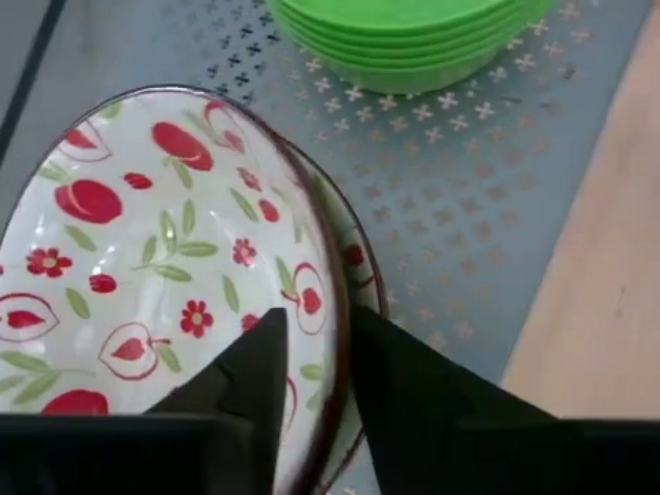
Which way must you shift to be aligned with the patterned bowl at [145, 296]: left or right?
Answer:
left
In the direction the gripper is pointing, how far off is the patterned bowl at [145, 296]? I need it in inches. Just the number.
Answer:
1.8
